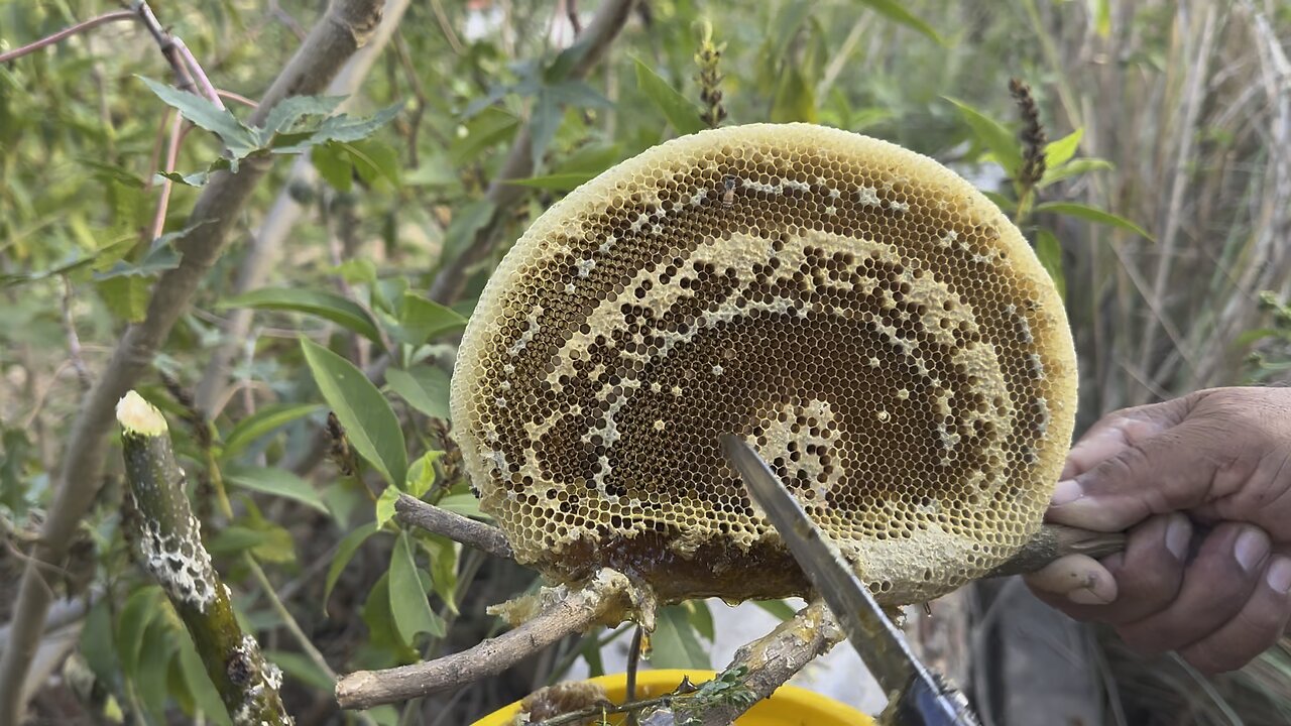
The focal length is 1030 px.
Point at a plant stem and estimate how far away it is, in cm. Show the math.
Location: (192, 570)
Endpoints: (121, 399), (258, 722)
Size in pixels = √((258 − 121)² + (722 − 399)²) = 351 px
Physical size ≈ 10.6 cm
Distance = focal length × physical size / size in pixels = 1030 × 10.6 / 351 = 31.1 cm
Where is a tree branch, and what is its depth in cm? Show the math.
Location: (498, 648)
Endpoints: (341, 706), (635, 589)
Size in pixels = √((635 − 341)² + (706 − 589)²) = 316 px
Physical size ≈ 9.4 cm
Distance = focal length × physical size / size in pixels = 1030 × 9.4 / 316 = 30.6 cm
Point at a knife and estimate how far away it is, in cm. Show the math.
Location: (851, 602)
Endpoints: (724, 437), (944, 724)
Size in pixels = √((944 − 724)² + (724 − 437)²) = 362 px
Physical size ≈ 10.9 cm
Distance = focal length × physical size / size in pixels = 1030 × 10.9 / 362 = 31.0 cm
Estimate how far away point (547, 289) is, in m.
0.353
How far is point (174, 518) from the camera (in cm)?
31.0
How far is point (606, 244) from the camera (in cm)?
35.1
